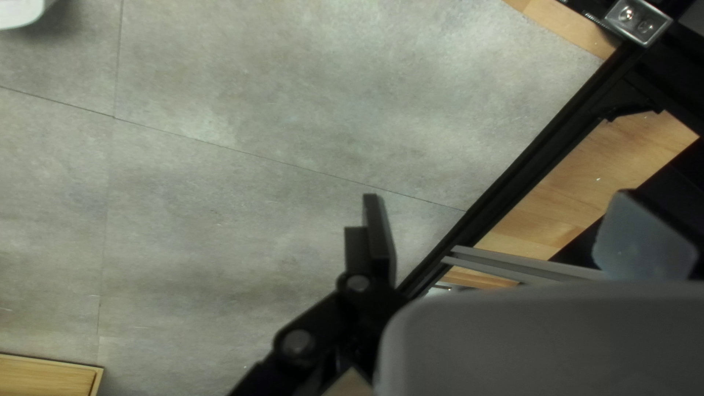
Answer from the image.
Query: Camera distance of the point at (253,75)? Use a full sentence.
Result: Along the camera's viewing axis, the point at (253,75) is 25.9 centimeters out.
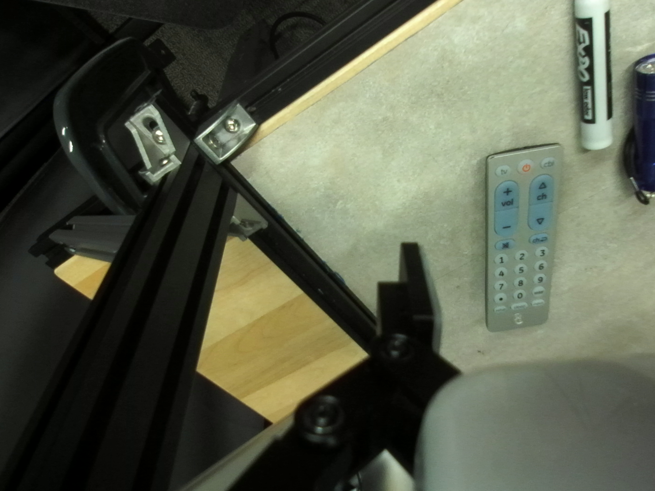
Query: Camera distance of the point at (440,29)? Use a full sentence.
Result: Along the camera's viewing axis, the point at (440,29) is 26.7 centimeters out.
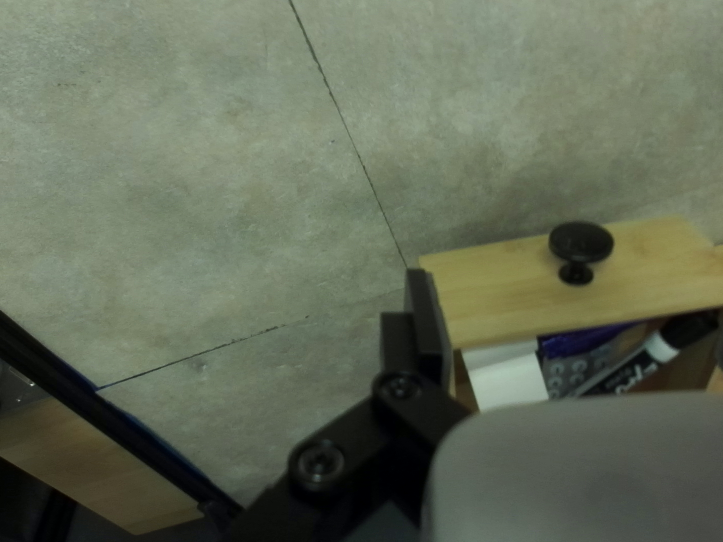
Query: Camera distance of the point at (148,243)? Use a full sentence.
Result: Along the camera's viewing axis, the point at (148,243) is 39.0 centimeters out.
